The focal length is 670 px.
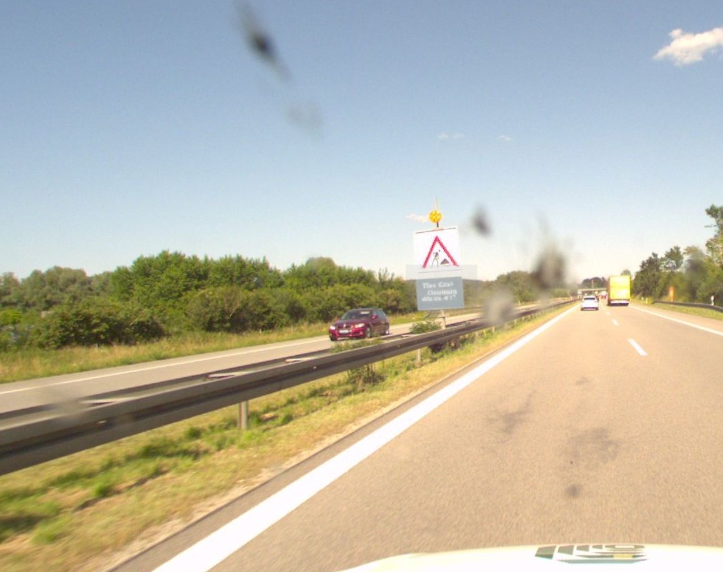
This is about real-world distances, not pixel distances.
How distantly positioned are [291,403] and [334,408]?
889 mm

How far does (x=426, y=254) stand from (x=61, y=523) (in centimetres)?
1490

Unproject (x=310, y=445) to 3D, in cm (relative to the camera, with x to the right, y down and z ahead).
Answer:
(-44, 161, 740)

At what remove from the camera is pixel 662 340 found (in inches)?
760

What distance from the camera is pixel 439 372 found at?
532 inches

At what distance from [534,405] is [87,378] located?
1487 centimetres

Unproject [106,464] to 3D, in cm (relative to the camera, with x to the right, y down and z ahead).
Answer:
(-220, 165, 735)

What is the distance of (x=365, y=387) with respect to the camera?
1164 centimetres

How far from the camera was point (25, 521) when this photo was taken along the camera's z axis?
17.9ft

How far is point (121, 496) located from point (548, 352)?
1264 centimetres

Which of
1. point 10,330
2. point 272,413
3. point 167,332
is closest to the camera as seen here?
point 272,413

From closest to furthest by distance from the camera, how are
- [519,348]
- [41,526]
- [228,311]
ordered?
[41,526]
[519,348]
[228,311]

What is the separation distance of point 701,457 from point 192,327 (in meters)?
46.6

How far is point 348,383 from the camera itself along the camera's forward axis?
12.1 m

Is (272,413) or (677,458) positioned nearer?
(677,458)

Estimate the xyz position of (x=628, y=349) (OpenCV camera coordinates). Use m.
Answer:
(7.13, 1.70, 17.01)

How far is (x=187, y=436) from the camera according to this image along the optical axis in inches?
329

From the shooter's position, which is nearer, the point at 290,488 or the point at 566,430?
the point at 290,488

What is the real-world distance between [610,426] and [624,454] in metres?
1.24

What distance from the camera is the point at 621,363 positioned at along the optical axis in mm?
13656

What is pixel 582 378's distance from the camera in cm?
1137

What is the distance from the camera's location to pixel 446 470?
19.2 feet

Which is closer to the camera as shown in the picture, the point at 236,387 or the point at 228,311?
the point at 236,387
